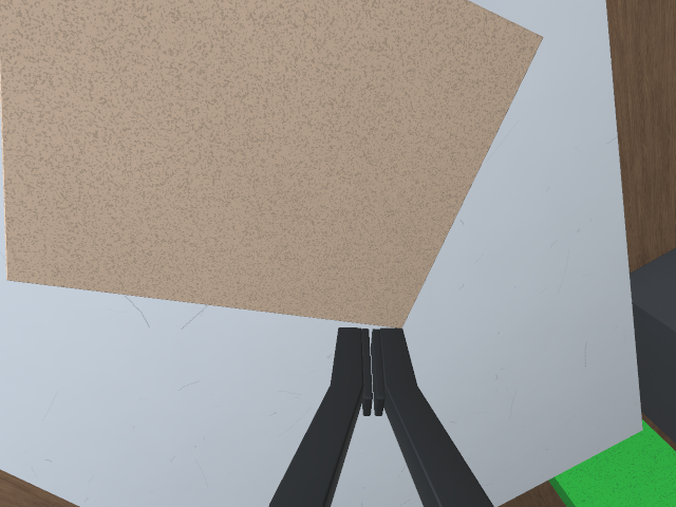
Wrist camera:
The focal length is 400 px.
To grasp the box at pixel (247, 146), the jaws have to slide left.
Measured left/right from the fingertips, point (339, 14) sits 0.011 meters to the left.
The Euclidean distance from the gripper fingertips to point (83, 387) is 0.257 meters.
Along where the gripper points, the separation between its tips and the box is 0.089 meters.
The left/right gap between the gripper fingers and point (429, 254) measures 0.043 meters to the right.
